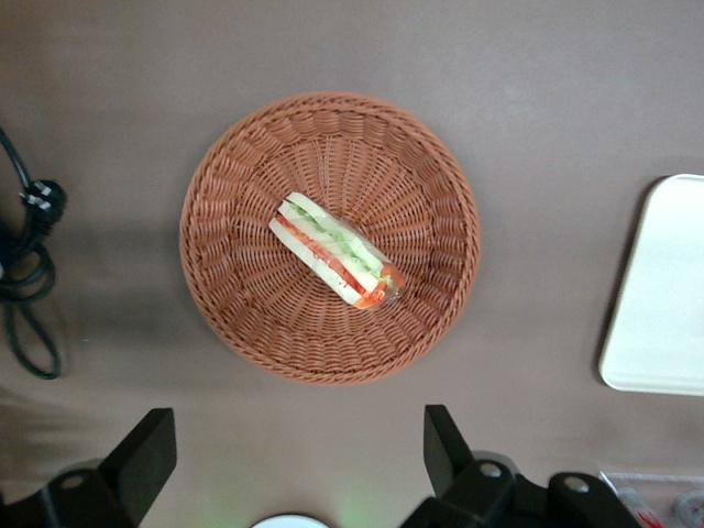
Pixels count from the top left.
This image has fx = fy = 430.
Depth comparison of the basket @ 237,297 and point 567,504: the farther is the basket @ 237,297.
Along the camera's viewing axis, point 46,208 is 0.43 m out.
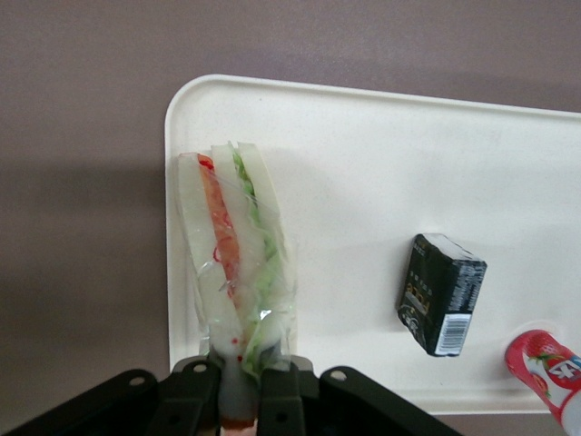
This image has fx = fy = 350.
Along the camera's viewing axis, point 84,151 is 0.23 m out.
